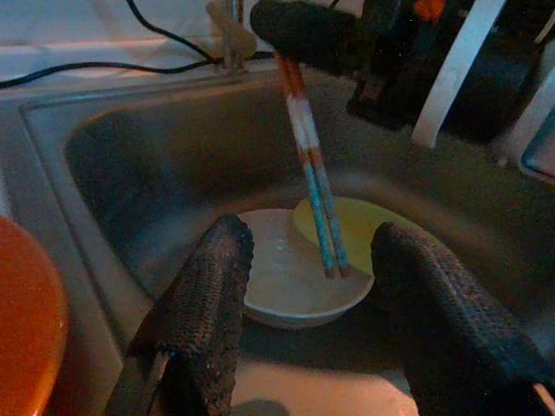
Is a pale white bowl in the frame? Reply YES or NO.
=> YES
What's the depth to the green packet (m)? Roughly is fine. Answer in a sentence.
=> This photo doesn't show any green packet.
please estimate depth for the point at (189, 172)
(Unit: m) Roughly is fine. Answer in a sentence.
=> The photo places the point at (189, 172) at a depth of 0.42 meters.
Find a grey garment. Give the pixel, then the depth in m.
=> I don't see any grey garment in this image.
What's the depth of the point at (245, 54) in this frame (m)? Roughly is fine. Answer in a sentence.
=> The estimated depth of the point at (245, 54) from the camera is 0.42 meters.
